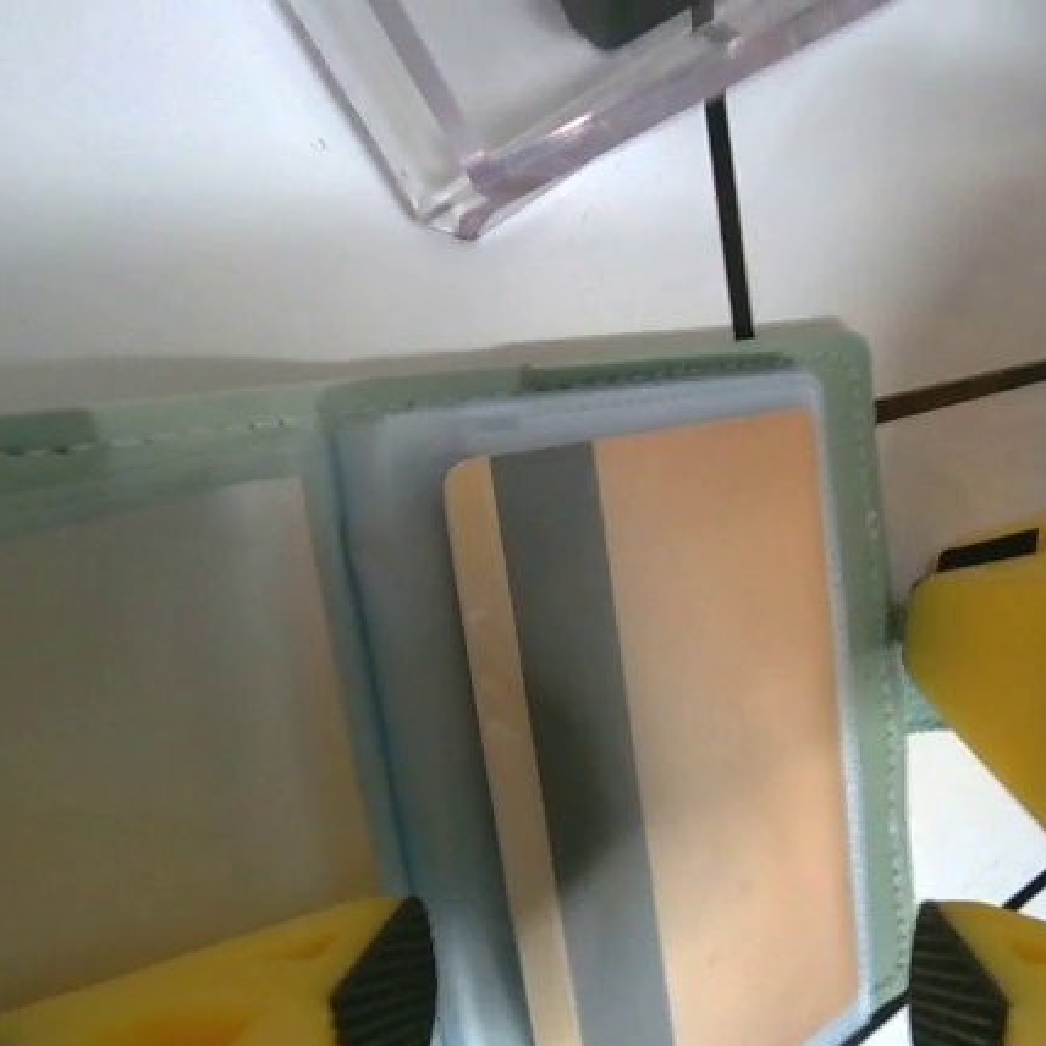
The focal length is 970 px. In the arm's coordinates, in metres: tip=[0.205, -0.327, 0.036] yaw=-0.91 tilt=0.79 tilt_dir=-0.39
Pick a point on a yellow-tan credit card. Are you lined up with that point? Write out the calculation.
Yellow-tan credit card: at (712, 783)
Where the gripper would land, going straight down: (577, 894)
Offset right in the picture ≈ 0.020 m
Offset up in the picture ≈ 0.008 m
Picture right, in the arm's axes = (cos(yaw), sin(yaw)) = (cos(-0.91), sin(-0.91)) = (0.614, -0.790)
Picture up, in the arm's axes = (-sin(yaw), cos(yaw)) = (0.790, 0.614)
Move = offset right · picture right + offset up · picture up = 0.020 · (0.614, -0.790) + 0.008 · (0.790, 0.614) = (0.019, -0.011) m
Goal = tip + move = (0.205, -0.327) + (0.019, -0.011) = (0.224, -0.338) m
Distance to move = √(0.019² + (-0.011)²) = 0.022 m
Lined up (within 0.02 m)? 0.022 ≥ 0.02, so no
